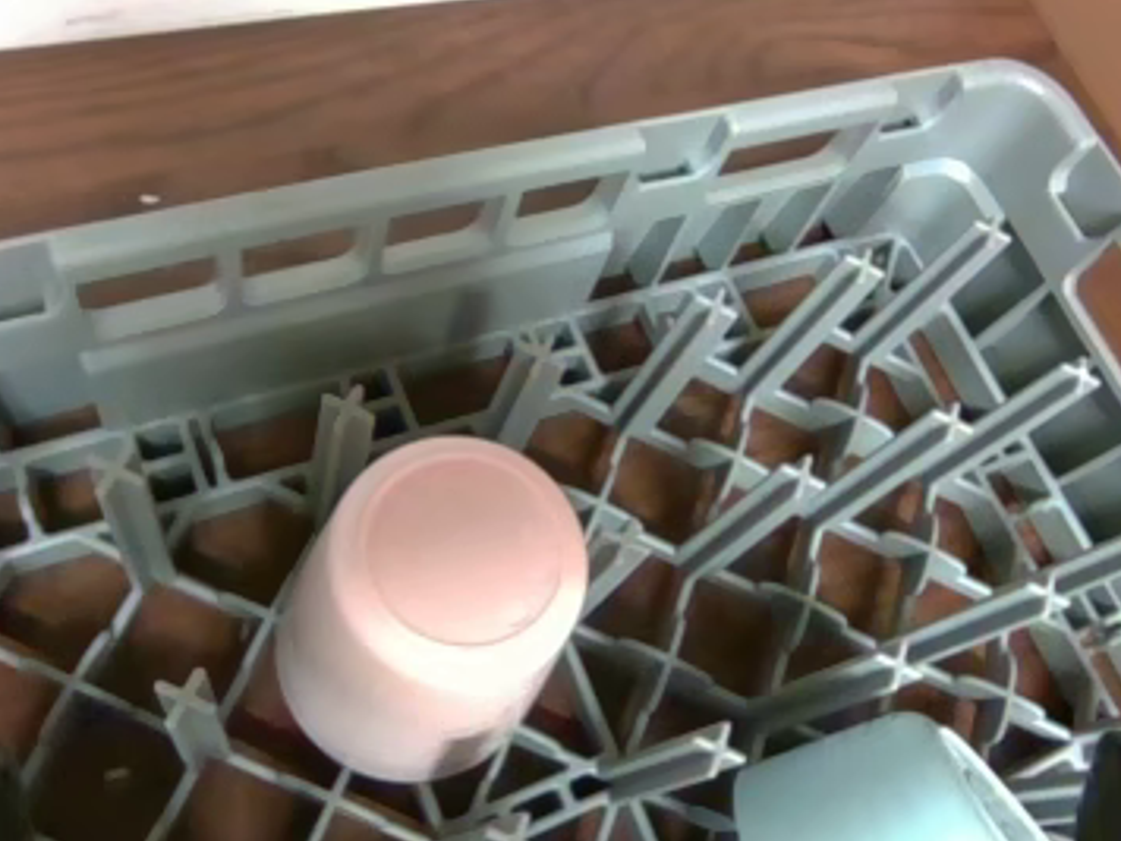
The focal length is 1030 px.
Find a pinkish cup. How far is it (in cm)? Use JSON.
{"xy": [448, 571], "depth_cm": 21.7}
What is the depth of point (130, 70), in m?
0.378
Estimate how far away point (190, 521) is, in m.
0.306
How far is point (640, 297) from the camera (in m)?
0.368
